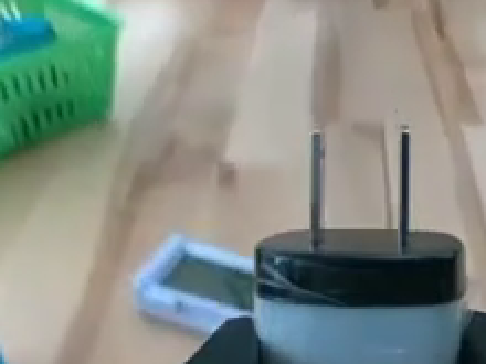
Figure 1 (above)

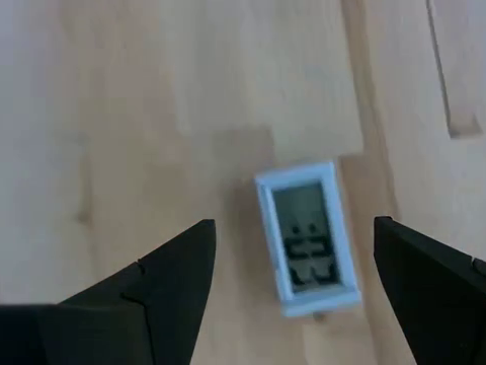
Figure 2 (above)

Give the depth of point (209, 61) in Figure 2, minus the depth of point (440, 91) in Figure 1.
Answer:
-25.8 cm
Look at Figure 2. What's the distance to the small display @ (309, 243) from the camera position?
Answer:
about 15.0 cm
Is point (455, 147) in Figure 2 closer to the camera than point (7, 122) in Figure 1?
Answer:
yes
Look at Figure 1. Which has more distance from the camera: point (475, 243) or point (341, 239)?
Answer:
point (475, 243)
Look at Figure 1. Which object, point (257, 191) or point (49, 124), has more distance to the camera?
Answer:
point (49, 124)
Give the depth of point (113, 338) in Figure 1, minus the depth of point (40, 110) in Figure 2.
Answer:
9.8 cm
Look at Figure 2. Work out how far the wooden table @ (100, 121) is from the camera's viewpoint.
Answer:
about 17.3 cm
